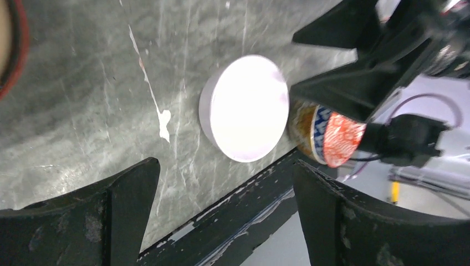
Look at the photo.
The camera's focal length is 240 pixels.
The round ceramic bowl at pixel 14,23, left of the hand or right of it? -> left
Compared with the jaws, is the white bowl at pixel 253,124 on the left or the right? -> right
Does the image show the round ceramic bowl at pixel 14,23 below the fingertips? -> no
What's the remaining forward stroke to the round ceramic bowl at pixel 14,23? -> 0.080 m
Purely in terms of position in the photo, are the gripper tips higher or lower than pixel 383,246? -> higher
